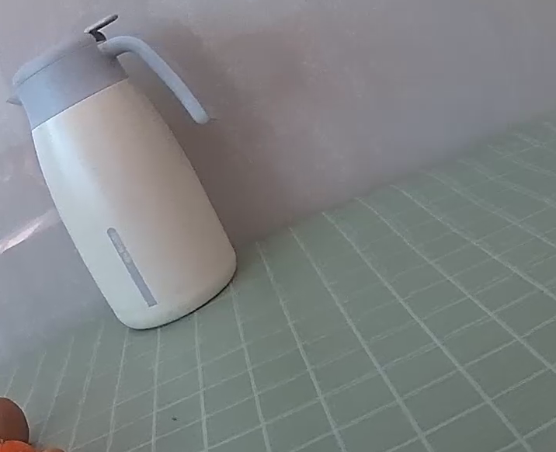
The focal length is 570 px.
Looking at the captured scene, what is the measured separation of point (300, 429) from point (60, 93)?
0.326 metres

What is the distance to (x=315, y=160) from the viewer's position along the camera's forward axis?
1.958 ft

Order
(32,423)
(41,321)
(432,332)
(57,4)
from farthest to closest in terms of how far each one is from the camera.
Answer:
(41,321) → (57,4) → (32,423) → (432,332)

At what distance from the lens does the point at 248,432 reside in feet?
0.995

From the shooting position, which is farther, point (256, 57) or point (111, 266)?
point (256, 57)

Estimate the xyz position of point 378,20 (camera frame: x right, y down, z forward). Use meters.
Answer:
(0.101, -0.216, 0.570)

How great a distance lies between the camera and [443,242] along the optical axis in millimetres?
416

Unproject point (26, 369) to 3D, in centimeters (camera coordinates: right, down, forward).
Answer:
(-26.4, 14.0, 54.8)

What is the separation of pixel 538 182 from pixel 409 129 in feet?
0.615

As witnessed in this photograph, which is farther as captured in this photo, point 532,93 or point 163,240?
point 532,93

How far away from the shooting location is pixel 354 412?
283mm

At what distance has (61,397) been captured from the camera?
17.73 inches

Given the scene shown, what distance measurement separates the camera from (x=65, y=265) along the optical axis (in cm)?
59.2

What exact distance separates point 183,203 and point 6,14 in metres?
0.288

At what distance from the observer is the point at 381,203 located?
1.764 feet

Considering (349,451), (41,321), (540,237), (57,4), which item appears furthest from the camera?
(41,321)

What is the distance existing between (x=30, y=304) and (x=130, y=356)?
20.1cm

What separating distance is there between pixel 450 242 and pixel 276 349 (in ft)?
0.493

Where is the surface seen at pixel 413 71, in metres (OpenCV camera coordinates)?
(0.140, -0.167, 0.586)

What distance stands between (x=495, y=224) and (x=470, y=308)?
0.364ft

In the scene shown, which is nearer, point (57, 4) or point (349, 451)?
point (349, 451)

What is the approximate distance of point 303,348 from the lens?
0.363m

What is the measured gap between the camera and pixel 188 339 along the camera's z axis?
44.5 centimetres
